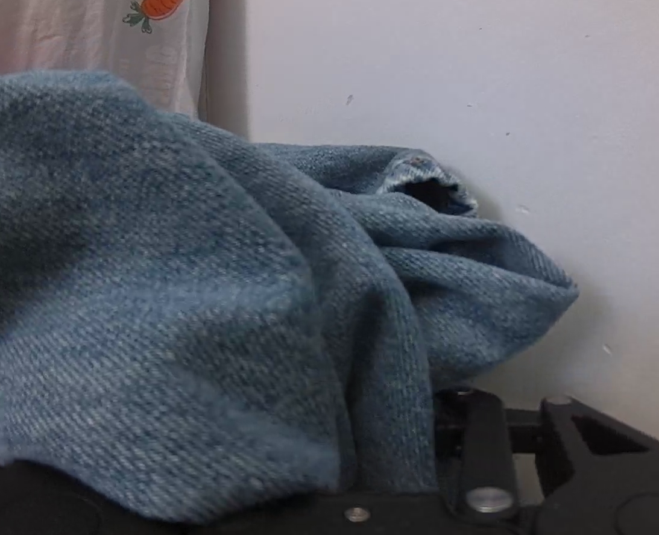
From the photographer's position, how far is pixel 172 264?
0.072 m

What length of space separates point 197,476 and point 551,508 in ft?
0.157

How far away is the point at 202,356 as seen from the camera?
0.062 meters

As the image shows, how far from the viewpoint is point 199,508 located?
0.170 ft

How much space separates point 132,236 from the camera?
0.071 m

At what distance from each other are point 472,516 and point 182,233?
0.062m

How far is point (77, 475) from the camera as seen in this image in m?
0.053

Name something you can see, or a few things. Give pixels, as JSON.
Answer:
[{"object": "jeans", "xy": [140, 295]}, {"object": "white wall", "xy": [562, 53]}]

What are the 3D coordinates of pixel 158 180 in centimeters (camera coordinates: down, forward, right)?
(-1.5, 7.1, -2.9)

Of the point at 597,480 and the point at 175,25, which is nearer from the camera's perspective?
the point at 597,480

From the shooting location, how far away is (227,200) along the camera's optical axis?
0.074 m

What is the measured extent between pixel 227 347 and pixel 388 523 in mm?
34

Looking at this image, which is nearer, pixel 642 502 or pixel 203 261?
pixel 642 502

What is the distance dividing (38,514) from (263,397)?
0.040 meters

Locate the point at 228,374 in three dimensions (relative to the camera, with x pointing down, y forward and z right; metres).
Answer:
(0.016, 0.064, -0.015)

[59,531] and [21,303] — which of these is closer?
[59,531]

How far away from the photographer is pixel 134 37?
351mm

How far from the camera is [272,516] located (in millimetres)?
53
